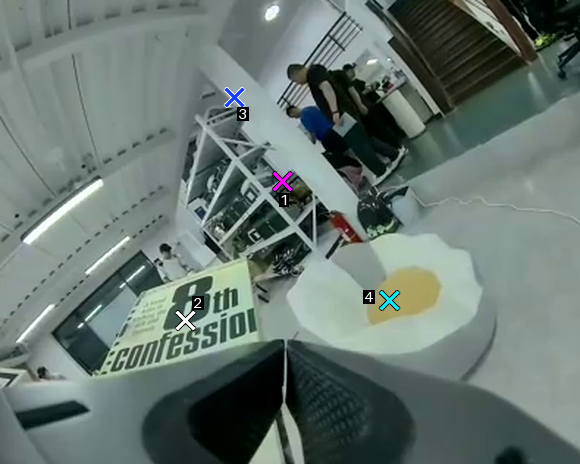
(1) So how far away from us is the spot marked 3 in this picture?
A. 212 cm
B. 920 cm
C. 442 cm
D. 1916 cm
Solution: A
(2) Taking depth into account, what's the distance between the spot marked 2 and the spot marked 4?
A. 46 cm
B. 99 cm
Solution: B
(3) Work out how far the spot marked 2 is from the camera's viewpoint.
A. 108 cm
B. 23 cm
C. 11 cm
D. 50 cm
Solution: B
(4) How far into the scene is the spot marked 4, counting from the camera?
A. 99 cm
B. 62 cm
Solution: A
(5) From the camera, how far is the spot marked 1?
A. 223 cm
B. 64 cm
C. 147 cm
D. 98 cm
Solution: A
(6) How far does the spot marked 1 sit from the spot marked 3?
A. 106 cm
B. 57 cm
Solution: A
